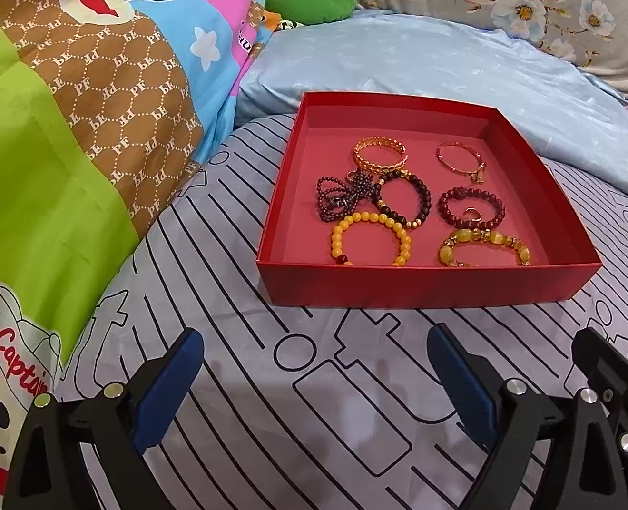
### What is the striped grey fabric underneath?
The striped grey fabric is under the red tray of jewelry.

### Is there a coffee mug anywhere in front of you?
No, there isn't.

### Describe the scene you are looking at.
An open red container holding several bracelets and other jewelry sits on a light grey bed covering with black line patterns. Colorful fabric with green, brown and blue sections lies on the left, and pale blue and floral fabrics are in the back. Your two gripper fingers with dark blue pads are visible at the bottom.

### In terms of distance from the camera, does the point at (246, 14) exceed the red box at (426, 284)?
Yep

